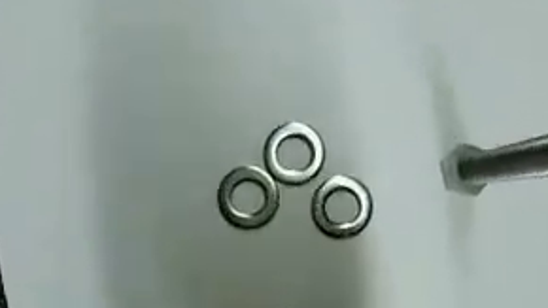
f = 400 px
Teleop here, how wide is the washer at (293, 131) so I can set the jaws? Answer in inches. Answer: ~0.8 inches.
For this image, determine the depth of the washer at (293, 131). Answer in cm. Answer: ~12.8 centimetres.
